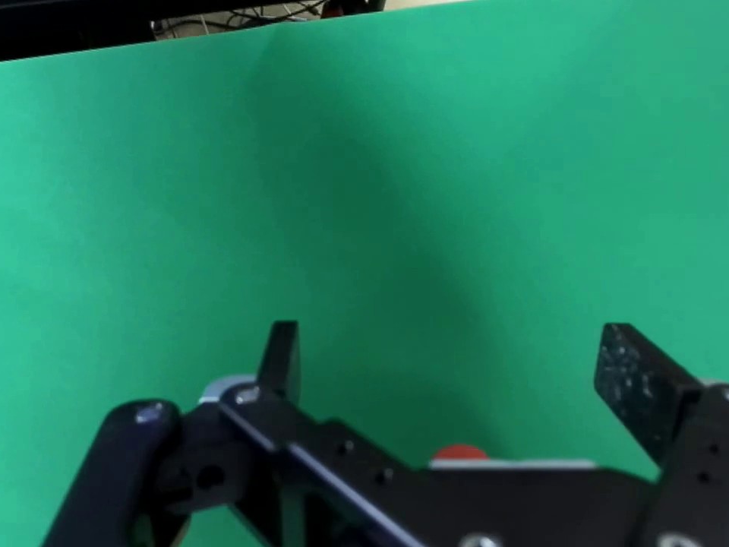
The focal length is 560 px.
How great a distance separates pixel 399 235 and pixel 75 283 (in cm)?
16.1

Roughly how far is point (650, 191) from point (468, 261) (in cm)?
12.7

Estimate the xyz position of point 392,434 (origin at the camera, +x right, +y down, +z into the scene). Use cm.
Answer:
(1.2, 7.4, 25.4)

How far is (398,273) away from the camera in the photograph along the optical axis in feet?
0.943

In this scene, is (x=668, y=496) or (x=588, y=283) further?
(x=588, y=283)

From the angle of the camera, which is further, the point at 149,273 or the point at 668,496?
the point at 149,273

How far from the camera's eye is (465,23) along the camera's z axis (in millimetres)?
369

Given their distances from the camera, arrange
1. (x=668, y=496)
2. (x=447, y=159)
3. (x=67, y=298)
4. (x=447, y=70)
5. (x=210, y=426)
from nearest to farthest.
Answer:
(x=668, y=496), (x=210, y=426), (x=67, y=298), (x=447, y=159), (x=447, y=70)

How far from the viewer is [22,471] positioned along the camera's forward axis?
0.735ft

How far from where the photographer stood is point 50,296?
0.254 meters

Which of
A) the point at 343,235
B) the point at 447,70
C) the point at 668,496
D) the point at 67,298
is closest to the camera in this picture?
the point at 668,496

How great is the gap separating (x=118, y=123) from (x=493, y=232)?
0.694 ft

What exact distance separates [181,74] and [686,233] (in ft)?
0.997

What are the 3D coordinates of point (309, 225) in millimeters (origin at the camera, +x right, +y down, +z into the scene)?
(-29, -25, 291)

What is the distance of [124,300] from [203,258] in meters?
0.041

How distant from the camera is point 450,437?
0.848 ft

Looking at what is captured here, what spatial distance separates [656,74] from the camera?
37.7 cm

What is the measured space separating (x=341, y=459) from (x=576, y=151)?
0.301 m

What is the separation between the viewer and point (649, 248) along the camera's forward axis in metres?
0.319

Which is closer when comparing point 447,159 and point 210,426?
point 210,426

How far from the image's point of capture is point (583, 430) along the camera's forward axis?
269 millimetres

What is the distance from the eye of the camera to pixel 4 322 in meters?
0.246

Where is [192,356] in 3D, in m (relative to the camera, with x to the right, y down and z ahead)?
(-0.079, 0.038, 0.254)
